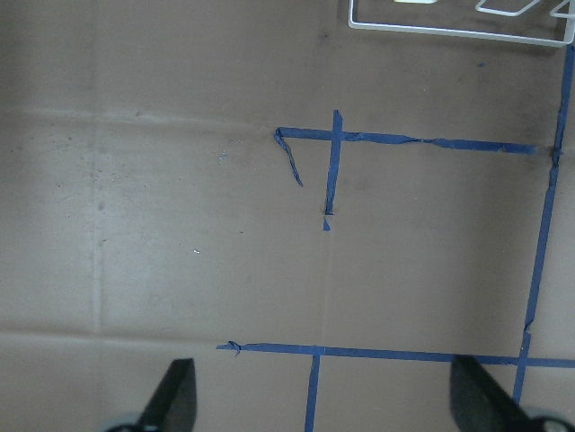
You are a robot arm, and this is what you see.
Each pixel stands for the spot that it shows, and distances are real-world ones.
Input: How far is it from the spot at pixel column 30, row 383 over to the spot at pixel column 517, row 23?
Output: Roughly 66.3 cm.
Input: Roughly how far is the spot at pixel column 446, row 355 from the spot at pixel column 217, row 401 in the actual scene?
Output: Roughly 27.1 cm.
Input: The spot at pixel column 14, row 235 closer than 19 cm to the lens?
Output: No.
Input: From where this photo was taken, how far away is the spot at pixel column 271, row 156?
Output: Roughly 44.4 cm.
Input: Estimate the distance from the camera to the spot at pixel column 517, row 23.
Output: Roughly 42.9 cm.
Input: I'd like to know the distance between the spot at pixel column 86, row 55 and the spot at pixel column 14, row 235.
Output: Roughly 20.7 cm.
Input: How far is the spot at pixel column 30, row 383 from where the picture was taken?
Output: Roughly 47.7 cm.
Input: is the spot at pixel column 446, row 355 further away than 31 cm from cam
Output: Yes.
